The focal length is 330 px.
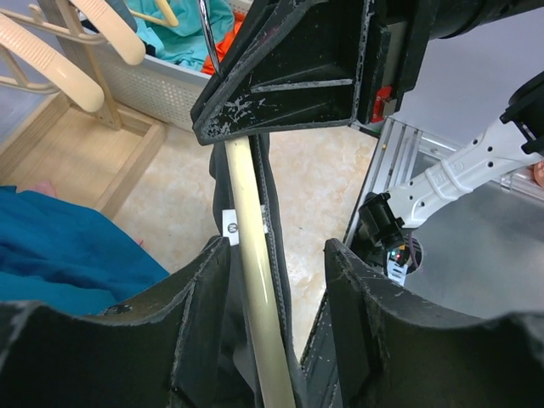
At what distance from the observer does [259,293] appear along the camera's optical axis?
0.146 m

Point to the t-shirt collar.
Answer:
[274,217]

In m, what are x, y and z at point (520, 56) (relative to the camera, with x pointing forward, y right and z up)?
(0.577, 0.429, 0.260)

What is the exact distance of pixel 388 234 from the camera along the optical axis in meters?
0.520

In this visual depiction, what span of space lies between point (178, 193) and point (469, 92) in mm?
624

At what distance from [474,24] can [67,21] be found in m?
0.311

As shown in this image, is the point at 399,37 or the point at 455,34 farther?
the point at 455,34

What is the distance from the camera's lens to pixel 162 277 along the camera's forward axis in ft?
1.918

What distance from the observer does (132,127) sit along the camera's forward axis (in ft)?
2.272

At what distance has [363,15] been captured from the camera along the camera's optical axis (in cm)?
12.9

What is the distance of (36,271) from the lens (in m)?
0.502

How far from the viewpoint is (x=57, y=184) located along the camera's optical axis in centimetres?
63.6

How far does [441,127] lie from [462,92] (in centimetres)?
10.4

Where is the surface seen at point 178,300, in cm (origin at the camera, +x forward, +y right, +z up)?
(8.1, -2.4, -2.4)

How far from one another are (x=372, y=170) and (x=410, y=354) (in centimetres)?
71.2

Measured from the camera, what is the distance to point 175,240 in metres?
0.621

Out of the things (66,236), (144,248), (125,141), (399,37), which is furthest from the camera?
(125,141)

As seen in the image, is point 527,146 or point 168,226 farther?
point 168,226
